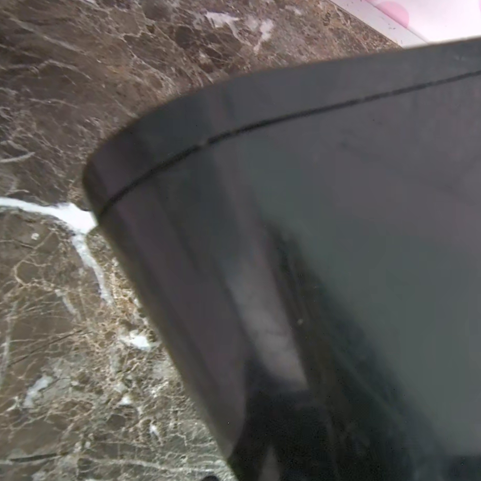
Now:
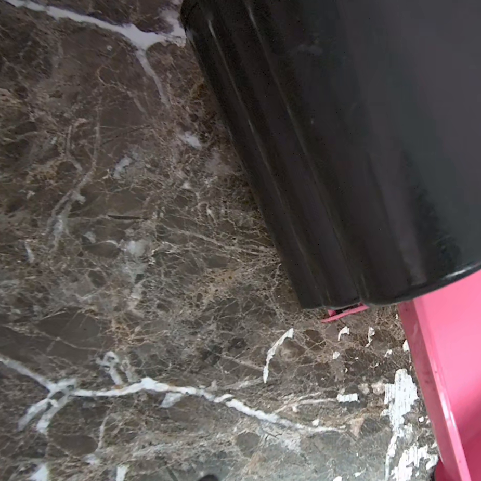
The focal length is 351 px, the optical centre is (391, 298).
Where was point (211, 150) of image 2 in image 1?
[162, 350]
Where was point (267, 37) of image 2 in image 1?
moved
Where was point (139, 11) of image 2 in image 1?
[82, 185]
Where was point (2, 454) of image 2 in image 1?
out of view
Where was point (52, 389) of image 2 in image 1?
out of view
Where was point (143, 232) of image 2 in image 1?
[58, 473]
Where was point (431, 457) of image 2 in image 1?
out of view
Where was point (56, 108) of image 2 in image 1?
out of view
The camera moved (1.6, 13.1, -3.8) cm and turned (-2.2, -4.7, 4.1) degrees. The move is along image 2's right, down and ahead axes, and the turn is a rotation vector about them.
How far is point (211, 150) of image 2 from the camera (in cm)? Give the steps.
Same point in image 1: (162, 350)
Lens distortion: small, but non-square pixels can throw off triangulation
Depth: about 25.6 cm
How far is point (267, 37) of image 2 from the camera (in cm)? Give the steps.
Same point in image 1: it moved, so can't triangulate
Depth: about 12.6 cm
